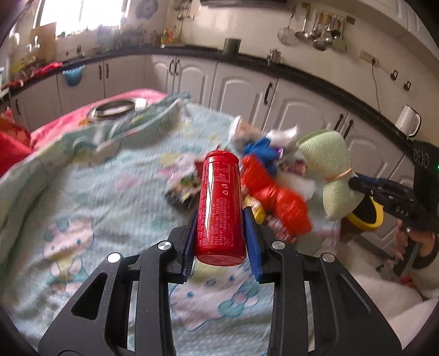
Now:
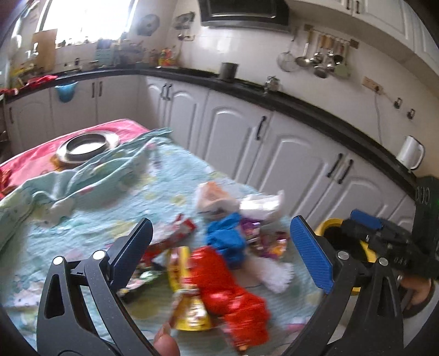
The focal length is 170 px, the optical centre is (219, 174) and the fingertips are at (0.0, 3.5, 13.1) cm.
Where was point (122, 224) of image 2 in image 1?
[169, 155]
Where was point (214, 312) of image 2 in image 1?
[265, 204]
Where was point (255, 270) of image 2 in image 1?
[286, 182]
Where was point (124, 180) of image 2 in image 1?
[163, 125]
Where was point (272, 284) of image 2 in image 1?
[301, 192]
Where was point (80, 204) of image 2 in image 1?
[125, 146]
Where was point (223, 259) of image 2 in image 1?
[263, 167]
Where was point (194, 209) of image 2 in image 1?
[231, 139]
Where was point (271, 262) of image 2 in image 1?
[297, 177]
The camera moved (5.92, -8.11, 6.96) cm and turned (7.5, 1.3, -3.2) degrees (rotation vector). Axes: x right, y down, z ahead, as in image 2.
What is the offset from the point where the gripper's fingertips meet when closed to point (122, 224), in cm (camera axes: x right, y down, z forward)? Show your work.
Same point in image 1: (169, 155)
Lens distortion: too large to triangulate
Estimated depth ~ 23.3 cm
Right of the camera ~ -15.7 cm
Down from the camera ~ 8.1 cm
Offset = (right, down, depth) - fingertips = (-15.7, 8.1, 23.3) - (0.0, 3.5, 13.1) = (-15.7, 4.6, 10.2) cm
Between the fingers? no
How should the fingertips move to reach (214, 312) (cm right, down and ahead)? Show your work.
Same point in image 1: (265, 204)
Lens distortion: too large to triangulate
Estimated depth ~ 14.1 cm
Right of the camera ~ -0.5 cm
Down from the camera ~ 15.3 cm
Offset = (right, down, depth) - fingertips = (-0.5, 15.3, 14.1) - (0.0, 3.5, 13.1) = (-0.5, 11.8, 1.0) cm
Between the fingers? no
